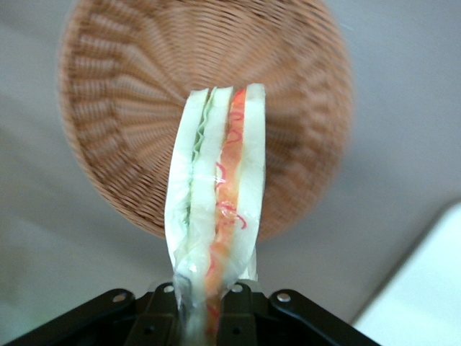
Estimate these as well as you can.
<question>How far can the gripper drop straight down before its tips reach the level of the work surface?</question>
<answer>The tips are 18.3cm up.</answer>
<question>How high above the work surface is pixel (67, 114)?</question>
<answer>It's 5.3cm up.</answer>
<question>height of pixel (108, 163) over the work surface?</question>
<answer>It's 3.5cm up.</answer>
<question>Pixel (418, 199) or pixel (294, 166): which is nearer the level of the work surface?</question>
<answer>It's pixel (418, 199).</answer>
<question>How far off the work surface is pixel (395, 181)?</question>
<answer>It's 0.0cm up.</answer>
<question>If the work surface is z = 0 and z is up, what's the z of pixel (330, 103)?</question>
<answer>Its height is 4.8cm.</answer>
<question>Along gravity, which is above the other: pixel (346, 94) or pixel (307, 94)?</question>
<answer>It's pixel (346, 94).</answer>
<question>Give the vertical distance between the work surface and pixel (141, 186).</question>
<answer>Its height is 2.7cm.</answer>
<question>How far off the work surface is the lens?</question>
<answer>The camera is at 31.4cm.</answer>
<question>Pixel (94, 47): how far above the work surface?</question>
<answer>It's 3.6cm up.</answer>
